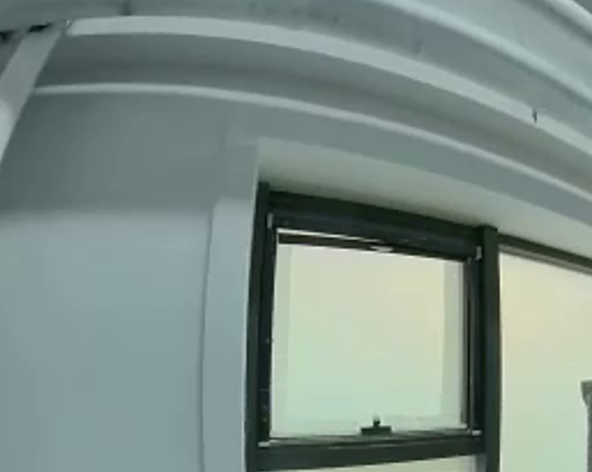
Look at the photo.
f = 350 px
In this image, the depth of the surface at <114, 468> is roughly 26.1 inches.
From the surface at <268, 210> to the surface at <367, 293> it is 17.7 inches.
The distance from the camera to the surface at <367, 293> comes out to 49.1 inches.
